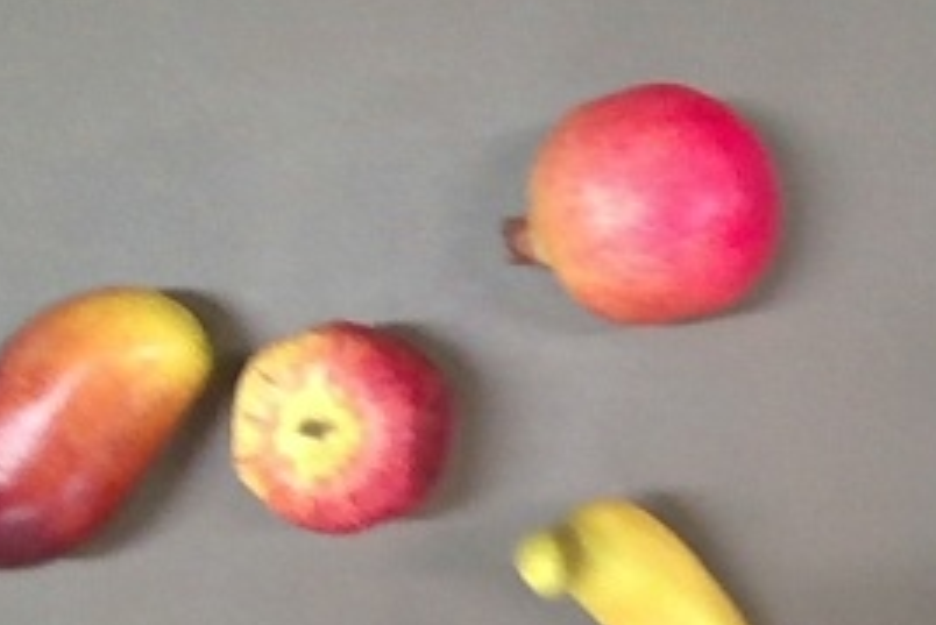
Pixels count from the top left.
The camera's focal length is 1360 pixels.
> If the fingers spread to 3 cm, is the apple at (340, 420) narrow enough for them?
No
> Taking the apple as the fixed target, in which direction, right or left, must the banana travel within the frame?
Left
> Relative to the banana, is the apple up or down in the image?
Up
